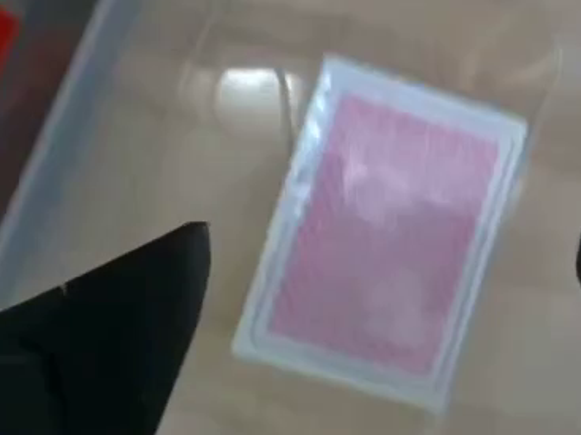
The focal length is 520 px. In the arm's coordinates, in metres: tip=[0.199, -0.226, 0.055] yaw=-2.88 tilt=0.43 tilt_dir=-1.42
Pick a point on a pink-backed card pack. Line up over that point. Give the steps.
Pink-backed card pack: pixel (406, 158)
Spot straight below the gripper: (376, 231)
Error right in the image ≈ 0.009 m
Error up in the image ≈ 0.021 m
Image right, in the arm's axes = (cos(yaw), sin(yaw)) = (cos(-2.88), sin(-2.88)) = (-0.966, -0.259)
Image up, in the arm's axes = (-sin(yaw), cos(yaw)) = (0.259, -0.966)
Move = error right × image right + error up × image up = 0.009 × (-0.966, -0.259) + 0.021 × (0.259, -0.966) = (-0.003, -0.023) m
New position = tip + move = (0.199, -0.226) + (-0.003, -0.023) = (0.196, -0.249) m
Distance to move = √((-0.003)² + (-0.023)²) = 0.023 m
Lined up to begin with (within 0.02 m)? 0.023 ≥ 0.02, so no
